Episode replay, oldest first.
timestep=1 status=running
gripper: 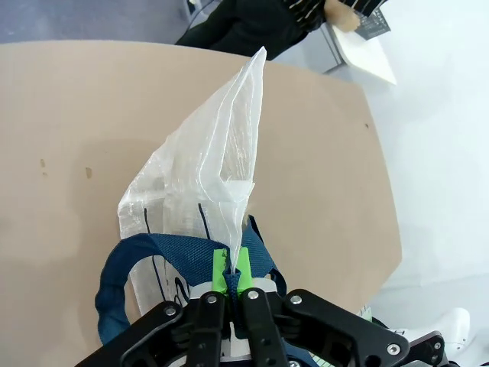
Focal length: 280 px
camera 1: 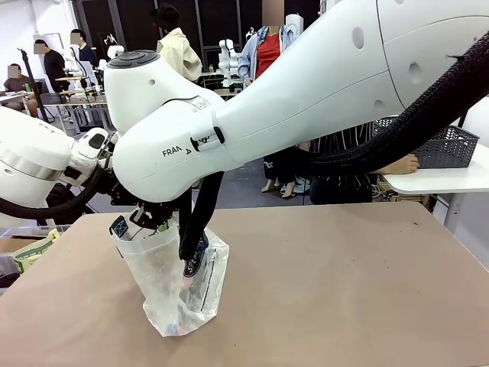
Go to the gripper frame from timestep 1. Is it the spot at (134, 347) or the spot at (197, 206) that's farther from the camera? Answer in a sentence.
Between the spot at (134, 347) and the spot at (197, 206), the object deeper in the scene is the spot at (197, 206).

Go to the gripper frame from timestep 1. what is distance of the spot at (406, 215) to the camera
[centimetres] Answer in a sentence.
The depth of the spot at (406, 215) is 131.8 cm.

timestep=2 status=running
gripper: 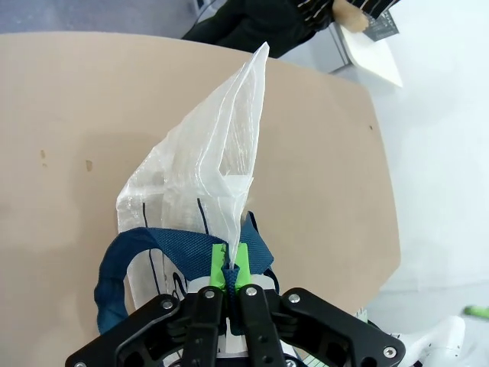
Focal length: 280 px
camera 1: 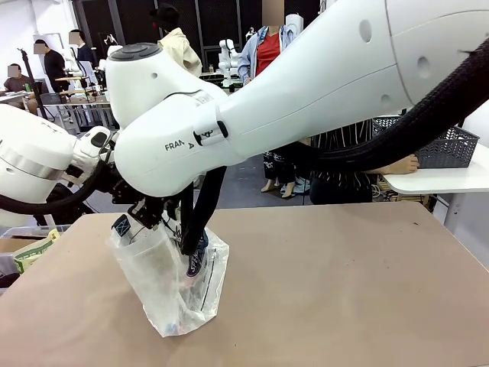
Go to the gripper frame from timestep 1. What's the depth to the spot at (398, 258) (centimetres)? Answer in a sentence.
The range from the camera to the spot at (398, 258) is 84.3 cm.

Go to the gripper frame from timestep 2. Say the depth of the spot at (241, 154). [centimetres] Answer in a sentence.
The spot at (241, 154) lies at roughly 16.0 cm from the camera.

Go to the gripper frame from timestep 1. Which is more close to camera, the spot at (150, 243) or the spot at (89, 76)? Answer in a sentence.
Of the spot at (150, 243) and the spot at (89, 76), nearest the camera position is the spot at (150, 243).

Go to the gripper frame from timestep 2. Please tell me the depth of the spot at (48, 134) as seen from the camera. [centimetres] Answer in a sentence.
From the lens, the spot at (48, 134) is about 25.5 cm away.

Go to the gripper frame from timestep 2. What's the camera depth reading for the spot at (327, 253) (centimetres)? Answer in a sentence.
The camera sees the spot at (327, 253) at a depth of 54.6 cm.

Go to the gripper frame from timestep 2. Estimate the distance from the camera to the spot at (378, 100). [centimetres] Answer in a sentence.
The camera's distance to the spot at (378, 100) comes out to 134.9 cm.

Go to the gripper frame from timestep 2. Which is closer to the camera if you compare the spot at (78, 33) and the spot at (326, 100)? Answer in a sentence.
Between the spot at (78, 33) and the spot at (326, 100), the one that comes first in depth is the spot at (78, 33).

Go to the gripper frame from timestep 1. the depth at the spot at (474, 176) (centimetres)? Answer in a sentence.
The spot at (474, 176) is at a depth of 101.8 cm.

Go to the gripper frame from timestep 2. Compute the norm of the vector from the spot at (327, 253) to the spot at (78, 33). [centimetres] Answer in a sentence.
In the real scene, the spot at (327, 253) and the spot at (78, 33) are separated by 58.4 cm, point to point.

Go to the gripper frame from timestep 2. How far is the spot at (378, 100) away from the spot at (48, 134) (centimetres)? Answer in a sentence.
The spot at (48, 134) lies at a distance from the spot at (378, 100) of about 151.9 cm.

